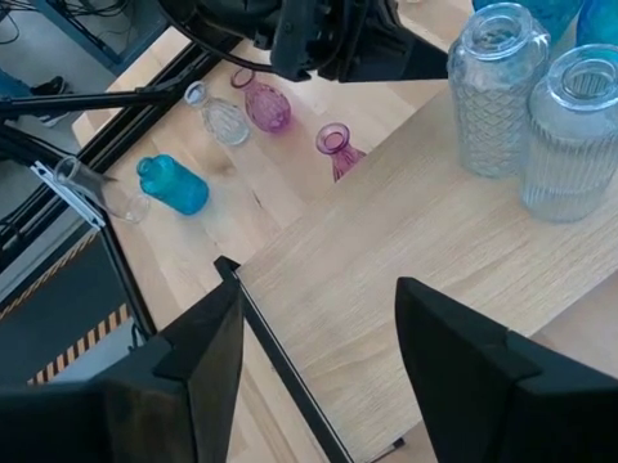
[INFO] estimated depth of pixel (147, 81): 804 mm.
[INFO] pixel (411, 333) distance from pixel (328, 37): 226 mm.
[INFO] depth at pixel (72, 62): 2398 mm.
